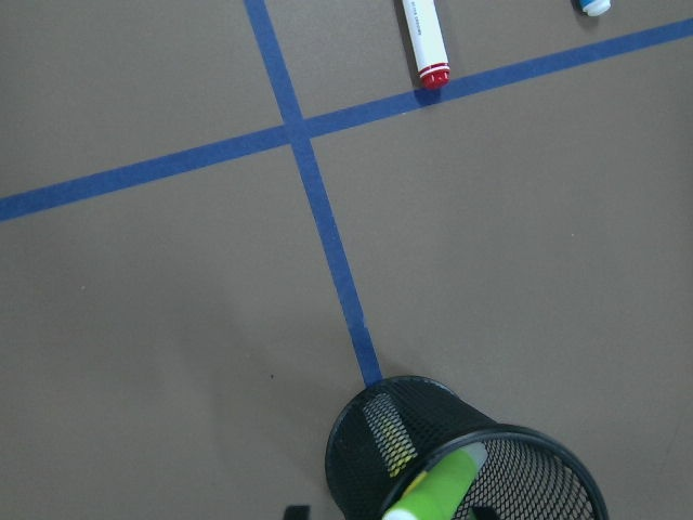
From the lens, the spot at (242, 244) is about 246 millimeters away.
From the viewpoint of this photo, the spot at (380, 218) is 260 millimeters away.
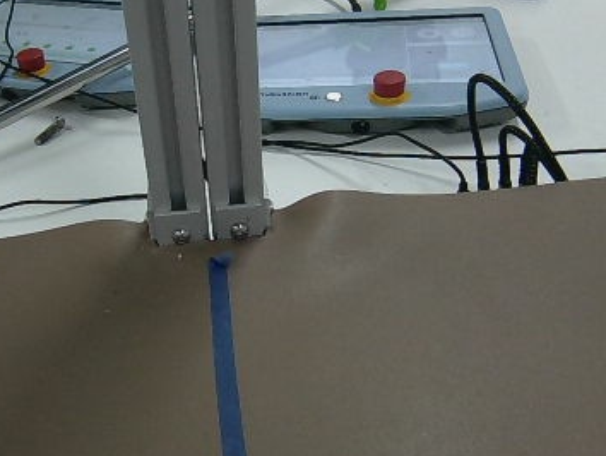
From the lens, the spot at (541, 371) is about 374 millimeters away.
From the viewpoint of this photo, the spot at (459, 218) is 468 millimeters away.
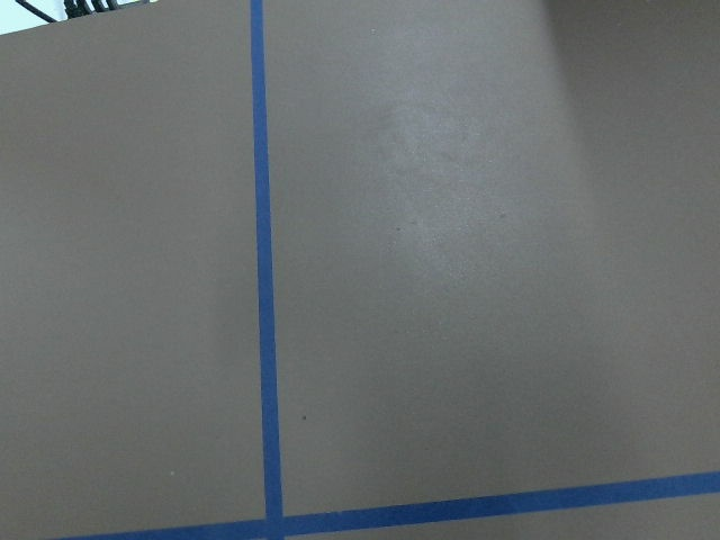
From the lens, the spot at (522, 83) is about 360 millimeters away.
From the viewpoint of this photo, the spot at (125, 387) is 331 millimeters away.
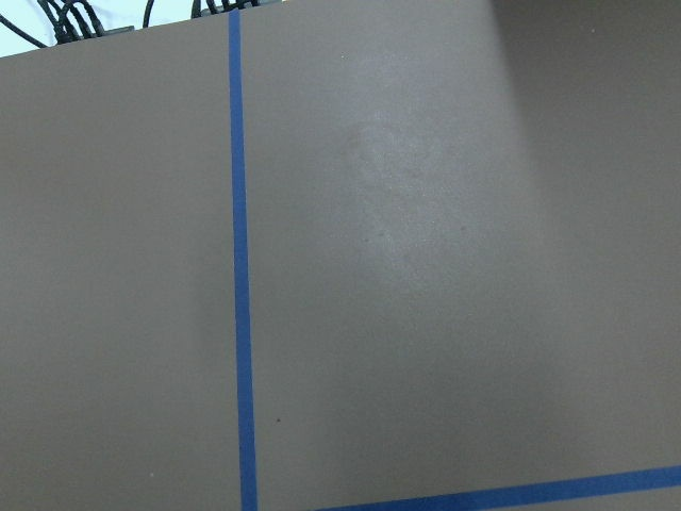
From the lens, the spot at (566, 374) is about 298 millimeters away.
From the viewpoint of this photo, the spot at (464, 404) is 299 millimeters away.
